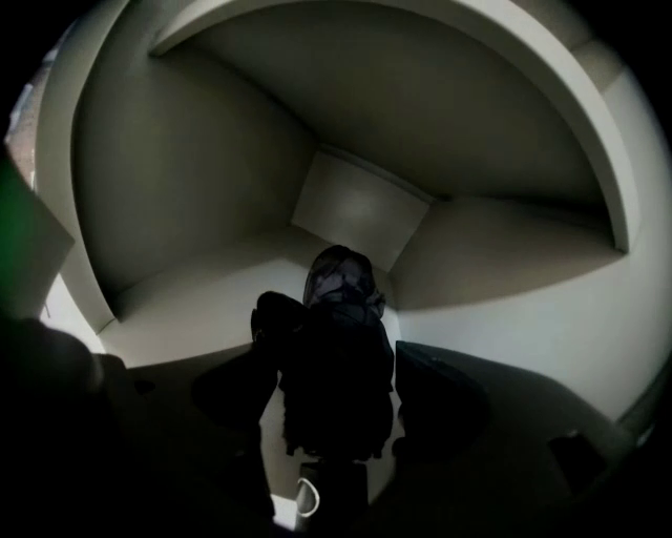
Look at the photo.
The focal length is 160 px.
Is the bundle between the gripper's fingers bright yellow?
No, it's black or very dark.

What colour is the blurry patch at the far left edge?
Dark green

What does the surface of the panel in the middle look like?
It looks smooth and plain, with no printed markings.

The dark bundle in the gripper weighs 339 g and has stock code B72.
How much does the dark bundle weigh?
The dark bundle weighs 339 g.

Tell me the distance from the viewpoint to the back wall at (359, 211). I need it in inches.
13.8 inches

